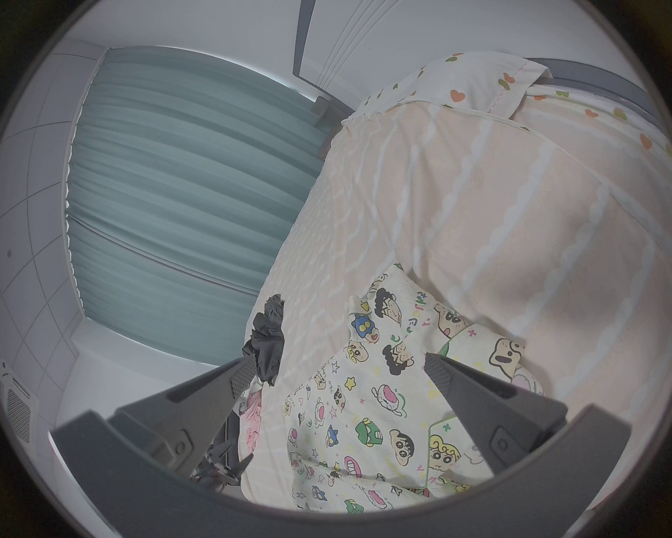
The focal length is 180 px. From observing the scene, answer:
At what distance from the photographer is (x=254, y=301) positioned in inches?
71.06

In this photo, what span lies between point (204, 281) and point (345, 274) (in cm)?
171.8

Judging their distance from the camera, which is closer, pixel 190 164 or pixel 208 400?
pixel 208 400

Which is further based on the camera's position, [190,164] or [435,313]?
[190,164]

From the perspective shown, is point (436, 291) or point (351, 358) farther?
point (351, 358)

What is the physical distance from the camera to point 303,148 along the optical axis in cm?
124.4

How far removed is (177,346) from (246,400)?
2.101 metres

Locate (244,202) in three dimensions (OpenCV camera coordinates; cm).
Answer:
(-73.0, -53.3, 130.3)

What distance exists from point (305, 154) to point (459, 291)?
58.17 inches

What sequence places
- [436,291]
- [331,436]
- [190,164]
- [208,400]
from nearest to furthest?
[208,400] < [436,291] < [331,436] < [190,164]

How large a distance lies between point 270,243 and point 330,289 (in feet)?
4.138

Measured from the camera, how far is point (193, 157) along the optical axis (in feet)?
3.260

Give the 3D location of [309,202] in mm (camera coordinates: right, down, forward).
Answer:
(-153, -392, 1026)

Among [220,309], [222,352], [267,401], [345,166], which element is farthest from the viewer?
[222,352]

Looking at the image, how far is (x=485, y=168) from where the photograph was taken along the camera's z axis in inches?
6.16

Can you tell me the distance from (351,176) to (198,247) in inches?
61.62

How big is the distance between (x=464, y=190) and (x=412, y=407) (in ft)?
0.924

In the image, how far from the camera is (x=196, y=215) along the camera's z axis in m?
1.226

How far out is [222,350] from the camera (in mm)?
2037

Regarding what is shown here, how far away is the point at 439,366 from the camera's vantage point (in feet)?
0.237

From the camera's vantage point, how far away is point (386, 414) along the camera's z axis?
0.210 metres

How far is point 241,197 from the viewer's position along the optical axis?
127.6 cm

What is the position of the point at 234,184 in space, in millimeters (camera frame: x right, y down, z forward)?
(-778, -653, 1209)
